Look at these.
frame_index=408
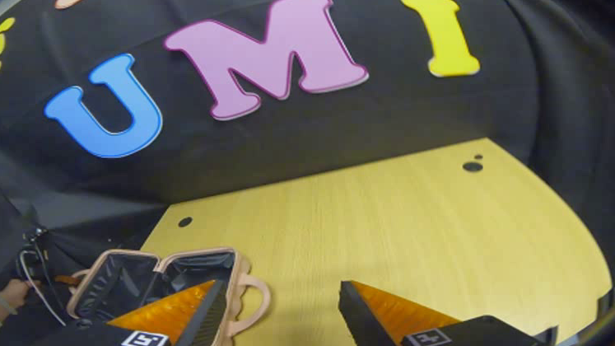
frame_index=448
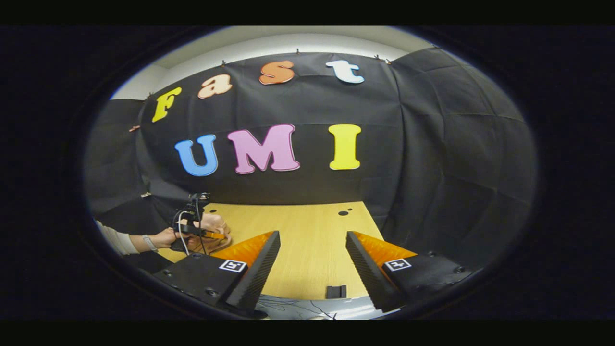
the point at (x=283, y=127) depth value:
67.3 cm
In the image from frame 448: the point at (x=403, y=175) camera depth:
73.7 cm
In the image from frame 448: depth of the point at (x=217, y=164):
77.1 cm
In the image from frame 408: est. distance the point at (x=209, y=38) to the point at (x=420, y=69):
50.2 cm
